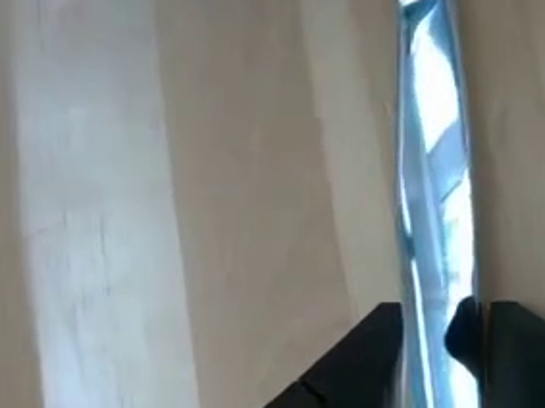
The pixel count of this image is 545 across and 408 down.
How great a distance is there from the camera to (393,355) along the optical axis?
8.1cm

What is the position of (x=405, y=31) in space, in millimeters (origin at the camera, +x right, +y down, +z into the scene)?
(24, -30, 109)

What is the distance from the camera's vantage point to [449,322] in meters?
0.099

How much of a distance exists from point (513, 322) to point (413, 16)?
56 mm

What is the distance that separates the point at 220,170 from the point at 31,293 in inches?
3.36

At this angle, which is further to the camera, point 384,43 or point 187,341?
point 187,341

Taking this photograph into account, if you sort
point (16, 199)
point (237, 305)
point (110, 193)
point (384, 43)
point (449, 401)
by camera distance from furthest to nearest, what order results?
point (16, 199)
point (110, 193)
point (237, 305)
point (384, 43)
point (449, 401)

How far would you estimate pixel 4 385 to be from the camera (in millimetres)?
205

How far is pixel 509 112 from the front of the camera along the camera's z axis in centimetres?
10.2

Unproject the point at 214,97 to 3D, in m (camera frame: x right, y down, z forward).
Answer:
(-0.013, -0.025, 0.151)

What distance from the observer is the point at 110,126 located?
0.177 meters

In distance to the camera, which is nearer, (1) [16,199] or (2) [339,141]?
(2) [339,141]

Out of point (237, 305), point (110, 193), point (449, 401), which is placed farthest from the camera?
point (110, 193)

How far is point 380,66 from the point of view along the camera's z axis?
4.73 inches

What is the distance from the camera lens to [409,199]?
4.18 inches

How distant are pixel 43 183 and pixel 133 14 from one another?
0.059m

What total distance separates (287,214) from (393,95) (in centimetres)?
3.4

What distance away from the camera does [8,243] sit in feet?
0.683

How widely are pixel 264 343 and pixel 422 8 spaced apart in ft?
0.246

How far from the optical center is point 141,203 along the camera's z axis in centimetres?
16.6

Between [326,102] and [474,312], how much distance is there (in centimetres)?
5.4

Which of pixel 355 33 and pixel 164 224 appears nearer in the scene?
pixel 355 33

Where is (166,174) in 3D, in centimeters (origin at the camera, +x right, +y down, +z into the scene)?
(-2.5, -0.7, 16.0)
